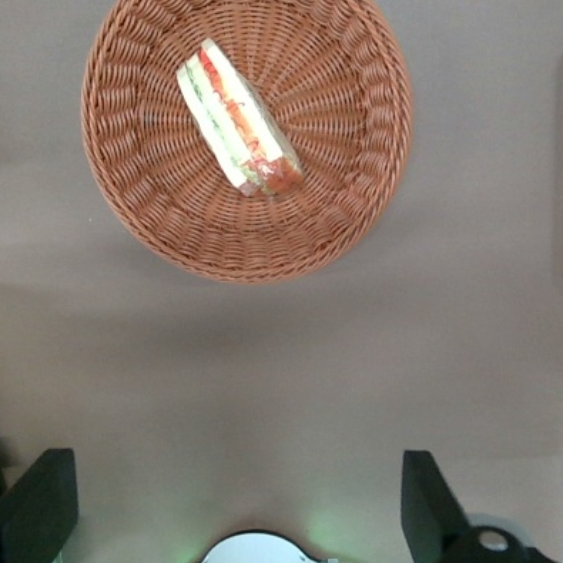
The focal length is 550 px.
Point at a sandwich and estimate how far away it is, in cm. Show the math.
Location: (238, 120)
Edge pixels: (207, 140), (261, 106)
Apparent span = sqrt((261 - 207)^2 + (140 - 106)^2) = 64 px
Physical span: about 5.1 cm
Depth = focal length * physical span / apparent span = 550 * 5.1 / 64 = 43.8 cm
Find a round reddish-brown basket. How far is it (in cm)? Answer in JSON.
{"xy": [153, 204], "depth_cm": 54.1}
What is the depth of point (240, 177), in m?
0.427
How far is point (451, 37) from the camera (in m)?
0.511
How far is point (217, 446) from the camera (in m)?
0.662
